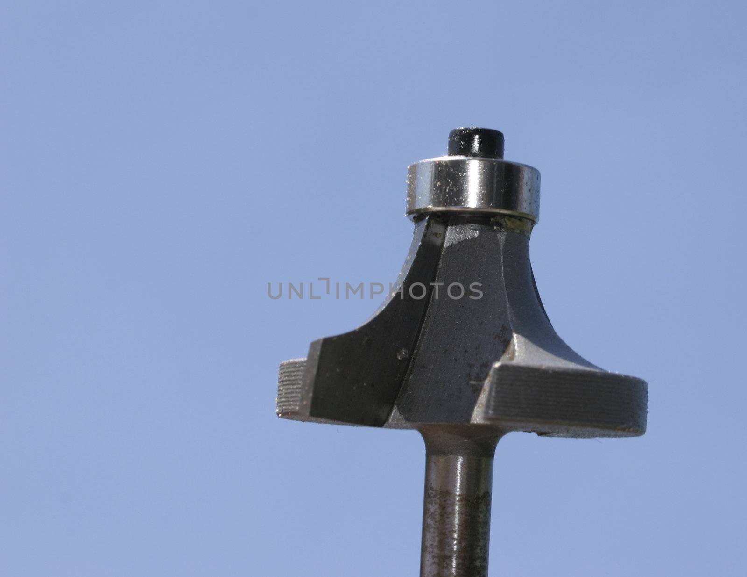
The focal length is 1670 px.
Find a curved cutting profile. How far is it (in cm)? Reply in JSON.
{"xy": [463, 342], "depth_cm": 15.9}
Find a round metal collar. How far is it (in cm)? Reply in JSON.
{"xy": [473, 180], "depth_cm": 16.3}
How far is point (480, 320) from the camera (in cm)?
15.9
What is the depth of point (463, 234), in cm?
16.5
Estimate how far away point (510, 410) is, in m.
0.143
